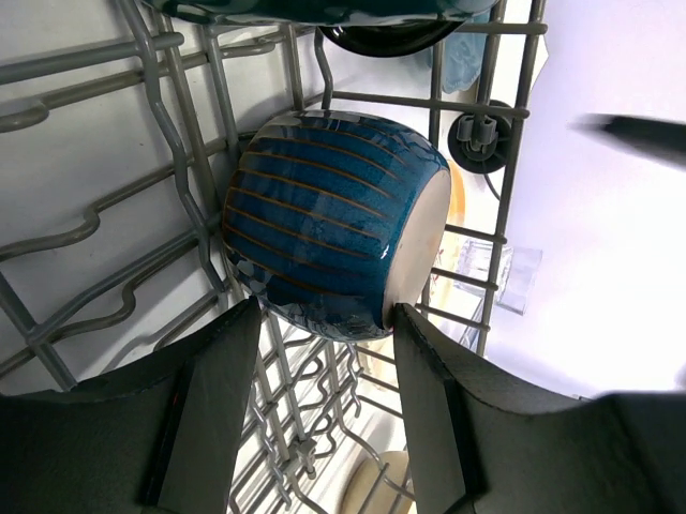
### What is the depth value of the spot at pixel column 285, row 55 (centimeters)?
16.9 centimeters

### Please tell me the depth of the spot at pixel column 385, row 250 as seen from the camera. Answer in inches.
4.9 inches

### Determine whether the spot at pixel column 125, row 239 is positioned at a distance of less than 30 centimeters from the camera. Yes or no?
yes

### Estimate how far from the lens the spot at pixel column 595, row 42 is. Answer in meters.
0.535 meters

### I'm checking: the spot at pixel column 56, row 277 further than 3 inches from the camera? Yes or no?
yes

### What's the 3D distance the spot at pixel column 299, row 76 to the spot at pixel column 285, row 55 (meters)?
0.010 meters

